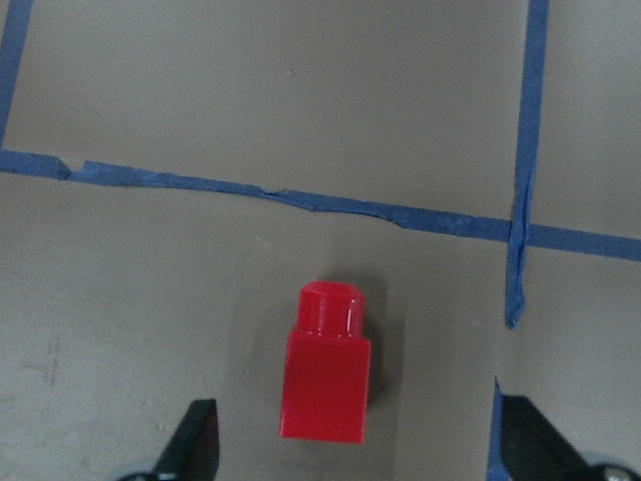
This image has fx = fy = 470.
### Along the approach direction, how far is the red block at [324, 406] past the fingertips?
Around 8 mm to go.

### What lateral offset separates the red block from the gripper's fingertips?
Close to 11 mm to the left.

